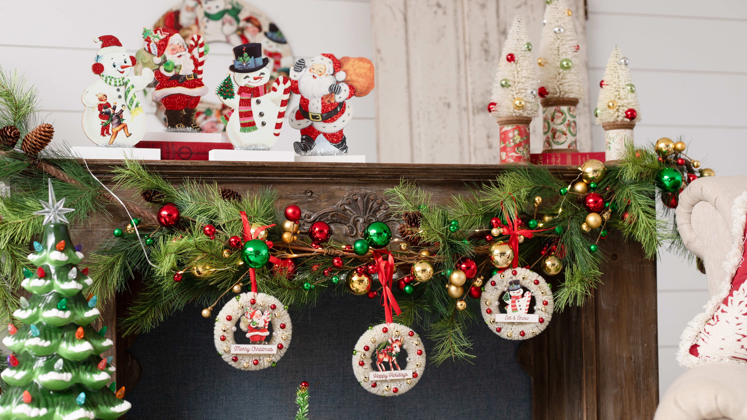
The camera sees the red ribbon bow at pixel column 253, row 237 at a depth of 1.70 m.
The red book at pixel column 184, row 149 sits 1.87 m from the camera.
The spot at pixel column 301, row 194 sits 1.84 m from the camera.
